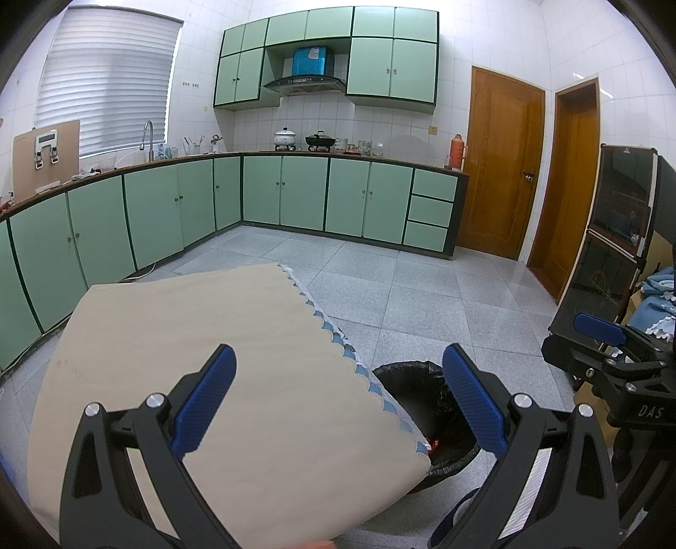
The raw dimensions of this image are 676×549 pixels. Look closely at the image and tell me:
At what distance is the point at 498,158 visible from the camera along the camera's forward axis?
215.8 centimetres

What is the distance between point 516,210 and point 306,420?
2.975 metres

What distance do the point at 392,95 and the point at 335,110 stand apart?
0.792 metres

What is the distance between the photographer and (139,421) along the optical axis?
0.170 ft

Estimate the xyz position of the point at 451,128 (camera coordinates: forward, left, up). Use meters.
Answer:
(2.167, -1.136, 1.519)

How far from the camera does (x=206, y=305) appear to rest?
0.458 m

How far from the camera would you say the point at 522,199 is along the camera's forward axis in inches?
88.34

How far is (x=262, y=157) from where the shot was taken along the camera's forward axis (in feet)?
7.448

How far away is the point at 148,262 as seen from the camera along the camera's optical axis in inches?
59.52

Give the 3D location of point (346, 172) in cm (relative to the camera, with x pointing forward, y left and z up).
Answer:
(213.5, -5.1, 90.1)

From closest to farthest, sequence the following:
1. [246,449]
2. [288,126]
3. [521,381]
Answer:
[246,449]
[521,381]
[288,126]

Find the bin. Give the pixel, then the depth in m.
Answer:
(406,380), 0.637 m

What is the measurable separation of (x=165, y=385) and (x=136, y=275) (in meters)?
1.660

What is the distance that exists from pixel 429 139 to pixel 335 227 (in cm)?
135.7

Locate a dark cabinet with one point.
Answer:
[613,237]

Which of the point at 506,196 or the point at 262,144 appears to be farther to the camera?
the point at 262,144

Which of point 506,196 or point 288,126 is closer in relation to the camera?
point 506,196

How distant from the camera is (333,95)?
2.316 m

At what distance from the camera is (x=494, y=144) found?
210.5 centimetres
